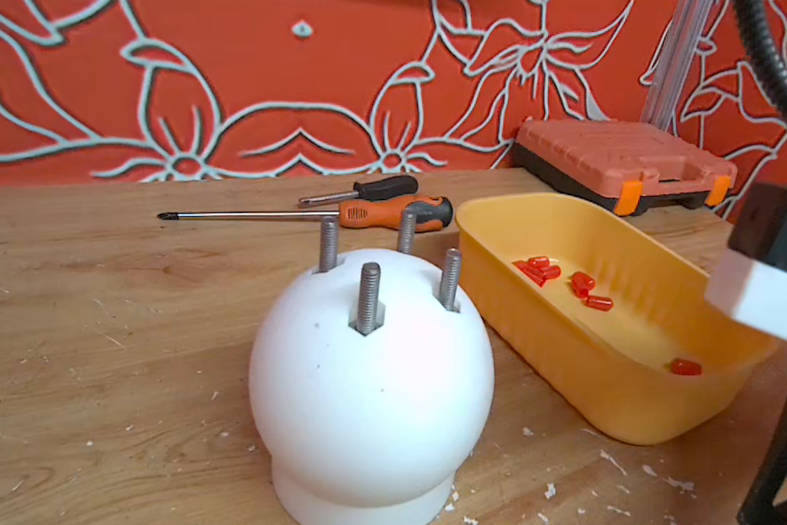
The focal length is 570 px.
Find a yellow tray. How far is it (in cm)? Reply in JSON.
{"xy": [599, 354], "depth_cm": 34.7}
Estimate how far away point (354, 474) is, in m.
0.237
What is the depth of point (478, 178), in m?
0.712
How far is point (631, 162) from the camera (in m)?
0.701
